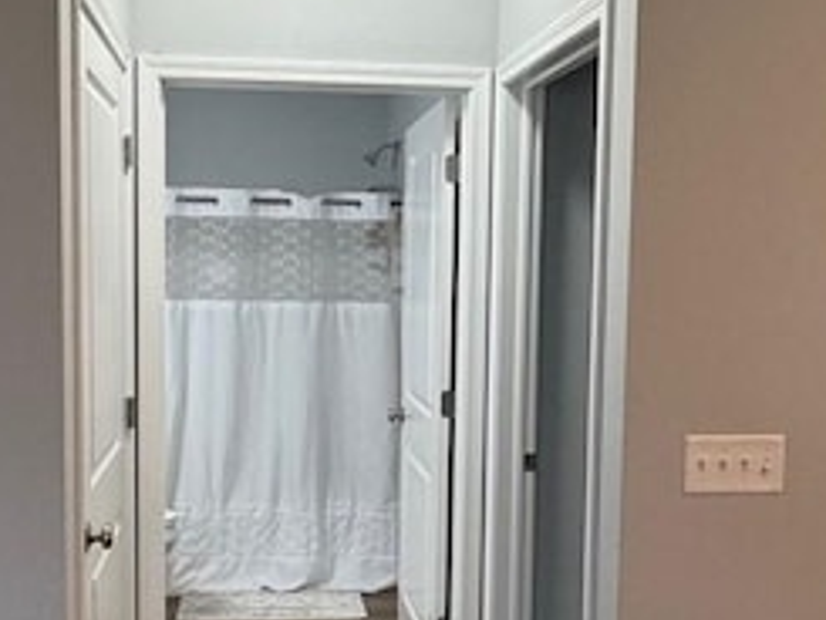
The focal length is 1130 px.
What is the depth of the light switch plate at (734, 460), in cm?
218.9
